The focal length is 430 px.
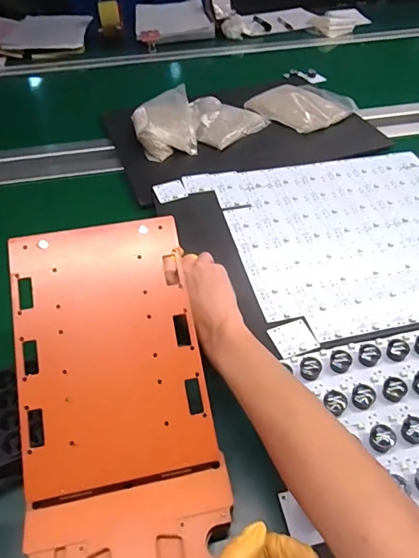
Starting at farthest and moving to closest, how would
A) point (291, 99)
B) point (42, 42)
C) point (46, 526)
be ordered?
point (42, 42) → point (291, 99) → point (46, 526)

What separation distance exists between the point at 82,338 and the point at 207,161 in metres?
0.469

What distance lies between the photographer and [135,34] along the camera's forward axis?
3.946ft

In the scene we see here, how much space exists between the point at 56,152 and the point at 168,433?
25.58 inches

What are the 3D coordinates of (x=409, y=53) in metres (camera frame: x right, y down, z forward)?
(0.548, -0.619, 1.171)

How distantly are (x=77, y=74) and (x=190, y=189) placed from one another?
697 mm

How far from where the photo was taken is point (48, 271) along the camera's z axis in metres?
0.403

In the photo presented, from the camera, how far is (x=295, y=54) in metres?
1.213

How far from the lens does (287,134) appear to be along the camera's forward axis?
0.796 m

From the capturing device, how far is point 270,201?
0.676 m

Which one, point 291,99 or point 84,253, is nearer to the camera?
point 84,253

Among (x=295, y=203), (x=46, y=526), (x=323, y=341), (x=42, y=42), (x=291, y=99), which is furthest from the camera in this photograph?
(x=42, y=42)

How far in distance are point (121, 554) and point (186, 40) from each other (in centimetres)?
123.1

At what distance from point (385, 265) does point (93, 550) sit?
47.2 cm

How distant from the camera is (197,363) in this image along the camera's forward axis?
388 mm

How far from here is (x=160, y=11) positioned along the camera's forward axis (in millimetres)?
1303

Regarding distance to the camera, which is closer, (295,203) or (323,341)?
(323,341)

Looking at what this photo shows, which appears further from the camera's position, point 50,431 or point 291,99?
point 291,99

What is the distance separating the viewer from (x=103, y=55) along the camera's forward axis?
1172 mm

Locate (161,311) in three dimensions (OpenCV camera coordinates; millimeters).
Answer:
(-45, 30, 399)

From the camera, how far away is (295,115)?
0.821 m

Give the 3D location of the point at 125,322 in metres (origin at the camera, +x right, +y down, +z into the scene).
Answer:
(-0.078, 0.041, 0.393)

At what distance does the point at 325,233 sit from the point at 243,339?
0.279 metres
